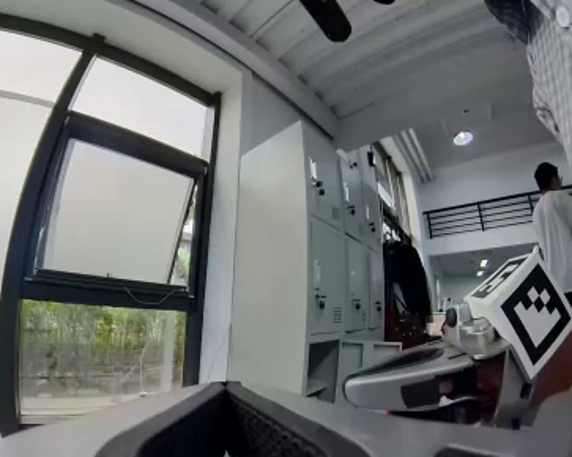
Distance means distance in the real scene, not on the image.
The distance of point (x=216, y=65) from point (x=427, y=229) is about 657 cm.
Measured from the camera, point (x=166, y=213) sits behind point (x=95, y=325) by 50 cm.
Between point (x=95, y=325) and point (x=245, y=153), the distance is 122 cm.
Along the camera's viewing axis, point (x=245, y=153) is 134 cm out.
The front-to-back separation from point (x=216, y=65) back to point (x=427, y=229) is 491 cm.
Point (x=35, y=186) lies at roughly 65 cm from the camera.
